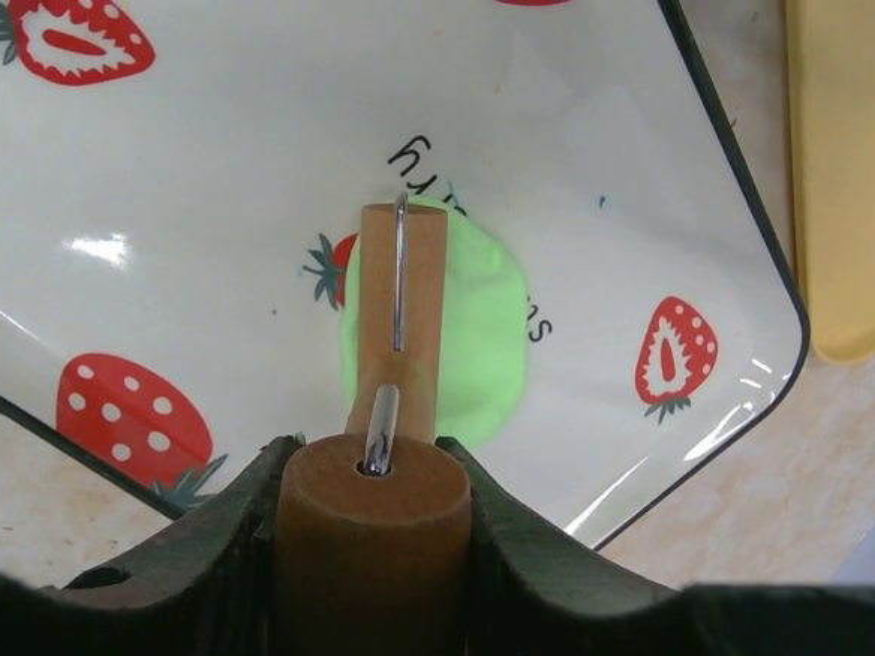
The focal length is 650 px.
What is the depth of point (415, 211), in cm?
22.2
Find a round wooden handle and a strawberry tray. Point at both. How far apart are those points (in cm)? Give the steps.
Round wooden handle: at (369, 530), depth ≈ 8.9 cm
Strawberry tray: at (74, 175), depth ≈ 20.6 cm
Offset in the image plane ≈ 12.8 cm
Depth offset = 20.6 - 8.9 = 11.7 cm
Total distance = √(offset in the image plane² + depth offset²) = √(12.8² + 11.7²) = 17.3 cm
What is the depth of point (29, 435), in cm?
24.4
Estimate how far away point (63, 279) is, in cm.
21.9
